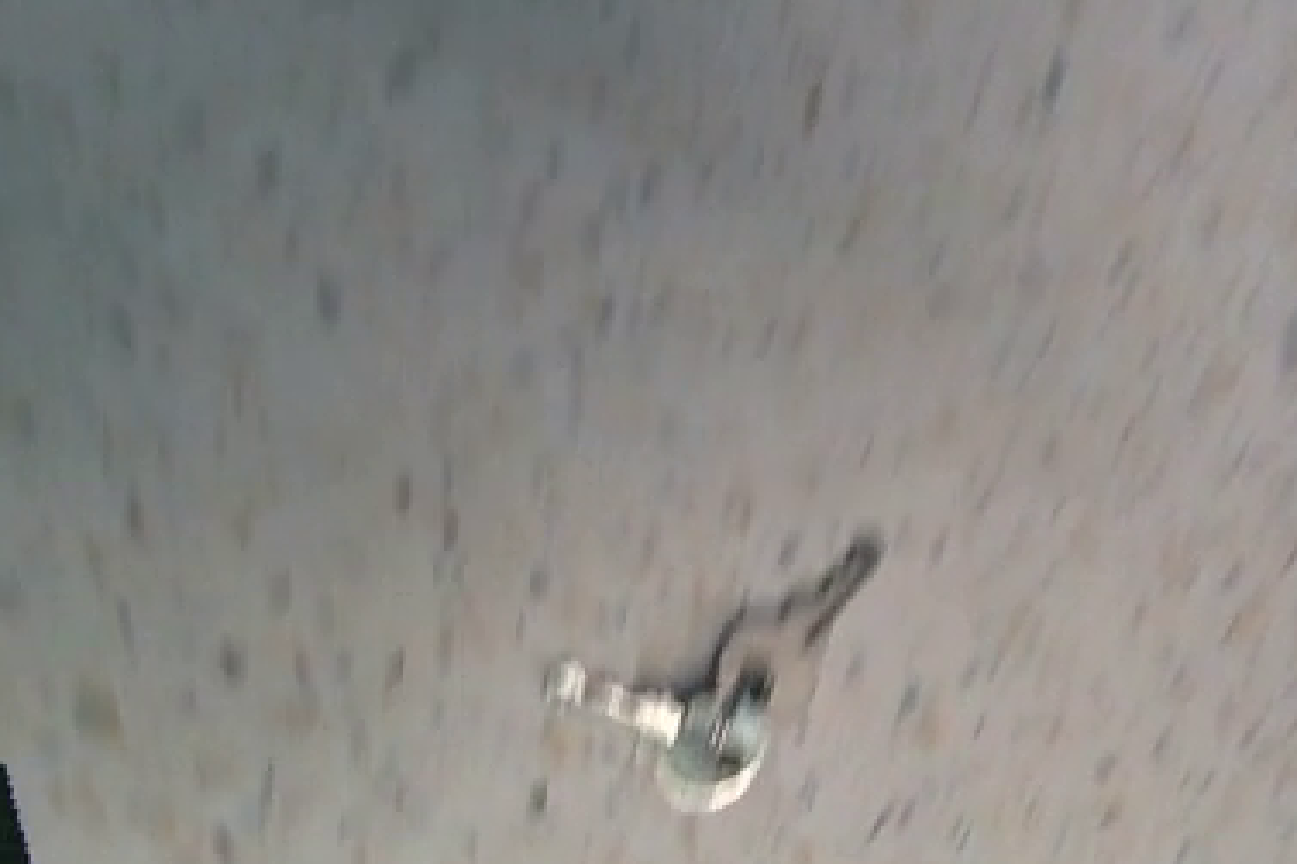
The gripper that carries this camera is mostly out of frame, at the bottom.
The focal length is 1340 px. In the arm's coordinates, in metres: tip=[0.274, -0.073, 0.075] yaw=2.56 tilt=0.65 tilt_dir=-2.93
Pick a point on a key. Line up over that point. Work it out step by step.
Key: at (710, 693)
Going straight down, the gripper lands at: (397, 627)
Error right in the image ≈ 0.041 m
Error up in the image ≈ -0.013 m
Image right, in the arm's axes = (cos(yaw), sin(yaw)) = (cos(2.56), sin(2.56)) = (-0.836, 0.549)
Image up, in the arm's axes = (-sin(yaw), cos(yaw)) = (-0.549, -0.836)
Move = error right × image right + error up × image up = 0.041 × (-0.836, 0.549) + (-0.013) × (-0.549, -0.836) = (-0.027, 0.033) m
Goal = tip + move = (0.274, -0.073) + (-0.027, 0.033) = (0.247, -0.040) m
Length of the move = √((-0.027)² + 0.033²) = 0.043 m
Lined up to begin with (within 0.02 m)? 0.043 ≥ 0.02, so no
